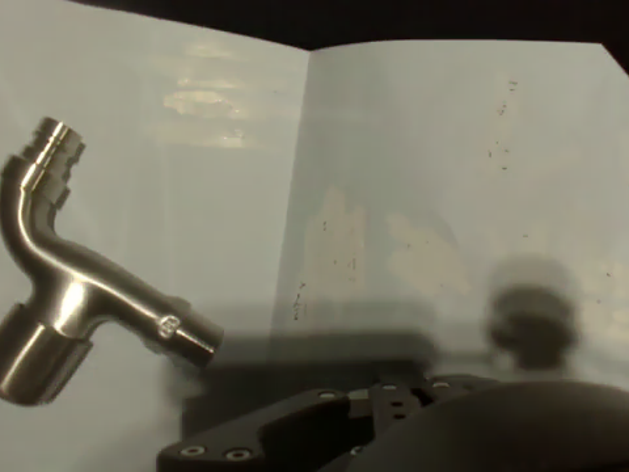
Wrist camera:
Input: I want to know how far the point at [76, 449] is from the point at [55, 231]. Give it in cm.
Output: around 8.6 cm
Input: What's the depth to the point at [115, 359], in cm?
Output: around 23.4 cm
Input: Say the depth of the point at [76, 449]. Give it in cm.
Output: around 23.0 cm
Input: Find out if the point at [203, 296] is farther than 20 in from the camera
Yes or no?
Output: no
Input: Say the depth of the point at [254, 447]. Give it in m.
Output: around 0.106 m
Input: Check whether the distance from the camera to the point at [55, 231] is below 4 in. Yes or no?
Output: no
